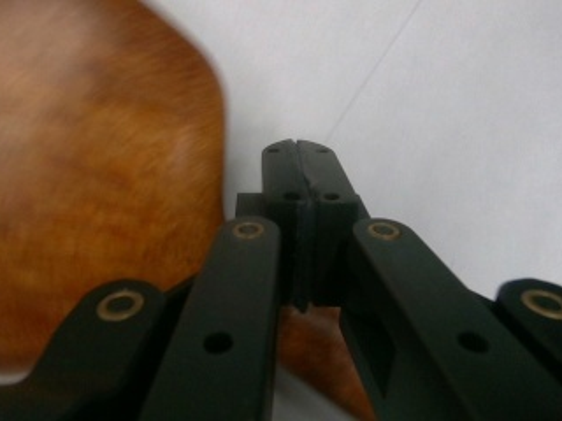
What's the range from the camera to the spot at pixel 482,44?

13.5cm.

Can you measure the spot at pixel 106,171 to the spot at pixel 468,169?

11.2cm.

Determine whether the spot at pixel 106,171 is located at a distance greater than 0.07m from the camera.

Yes.

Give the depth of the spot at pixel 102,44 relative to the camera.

9.3cm.

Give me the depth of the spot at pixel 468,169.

12.9cm.

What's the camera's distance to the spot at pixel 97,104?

9.2cm.

